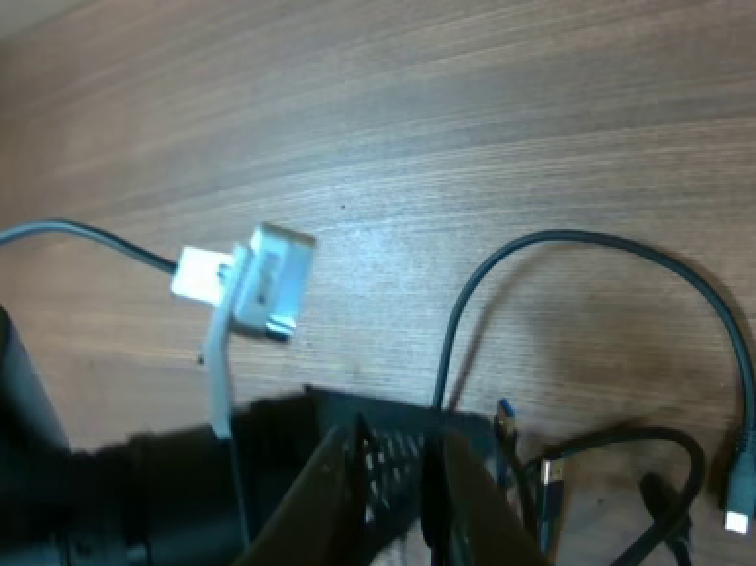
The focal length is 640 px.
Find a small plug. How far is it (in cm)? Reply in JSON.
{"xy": [745, 471], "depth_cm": 28.0}
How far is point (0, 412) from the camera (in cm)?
16.9
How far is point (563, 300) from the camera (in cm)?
34.8
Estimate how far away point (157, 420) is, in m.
0.509
